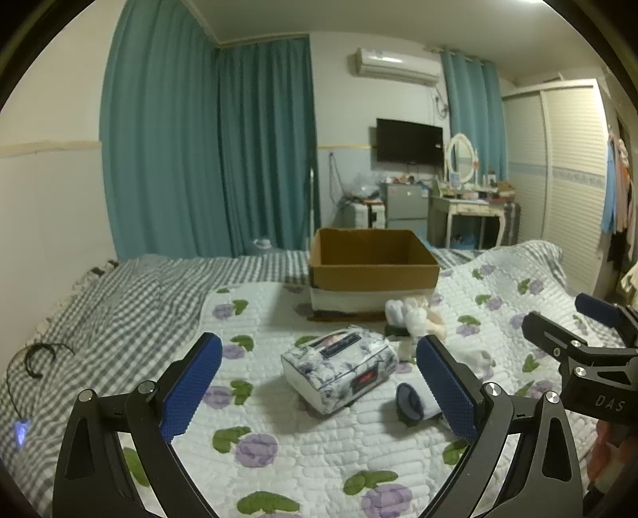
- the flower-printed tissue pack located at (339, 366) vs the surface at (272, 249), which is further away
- The surface at (272, 249) is farther.
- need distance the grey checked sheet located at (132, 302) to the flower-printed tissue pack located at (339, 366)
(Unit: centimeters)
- roughly 43.2 centimeters
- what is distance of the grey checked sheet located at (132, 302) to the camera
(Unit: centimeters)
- The depth is 39.6 centimeters.
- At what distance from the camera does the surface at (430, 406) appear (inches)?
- Somewhere near 8.0 inches.
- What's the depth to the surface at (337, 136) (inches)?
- It's roughly 80.2 inches from the lens.
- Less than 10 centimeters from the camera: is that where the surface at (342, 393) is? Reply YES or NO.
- NO.
